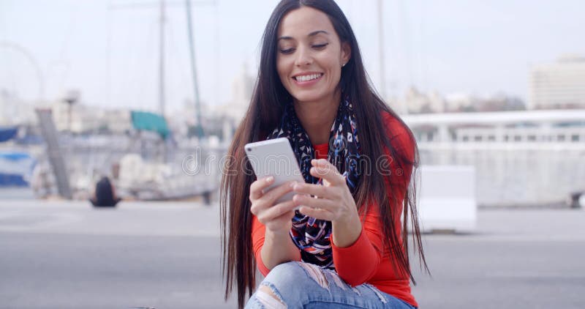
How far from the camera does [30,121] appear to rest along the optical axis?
41156mm

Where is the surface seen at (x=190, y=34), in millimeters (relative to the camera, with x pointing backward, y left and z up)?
(-19188, 3347, 3947)

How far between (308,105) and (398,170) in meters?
0.43

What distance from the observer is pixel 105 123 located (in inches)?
1219

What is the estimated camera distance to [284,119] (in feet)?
7.43

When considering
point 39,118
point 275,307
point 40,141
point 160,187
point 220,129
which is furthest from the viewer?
point 40,141

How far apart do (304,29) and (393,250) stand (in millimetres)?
830

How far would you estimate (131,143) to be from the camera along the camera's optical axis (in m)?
20.8

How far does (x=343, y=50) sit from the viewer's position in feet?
7.18

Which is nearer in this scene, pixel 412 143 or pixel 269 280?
pixel 269 280

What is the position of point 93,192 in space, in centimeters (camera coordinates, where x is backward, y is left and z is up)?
(-1212, 413, -78)

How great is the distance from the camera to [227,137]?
41.2 m

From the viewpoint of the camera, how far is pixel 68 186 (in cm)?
1672

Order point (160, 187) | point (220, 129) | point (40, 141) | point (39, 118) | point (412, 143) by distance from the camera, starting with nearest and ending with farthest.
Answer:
point (412, 143) → point (39, 118) → point (160, 187) → point (220, 129) → point (40, 141)

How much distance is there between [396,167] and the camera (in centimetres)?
207

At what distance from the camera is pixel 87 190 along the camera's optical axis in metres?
18.0

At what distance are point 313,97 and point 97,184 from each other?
10391 mm

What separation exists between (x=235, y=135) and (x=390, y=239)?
757mm

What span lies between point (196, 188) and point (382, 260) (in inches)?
719

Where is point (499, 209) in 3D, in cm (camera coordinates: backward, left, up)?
(-1331, -470, -124)

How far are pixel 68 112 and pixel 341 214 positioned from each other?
59.2 feet

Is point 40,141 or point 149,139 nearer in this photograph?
point 149,139

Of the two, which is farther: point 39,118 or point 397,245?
point 39,118
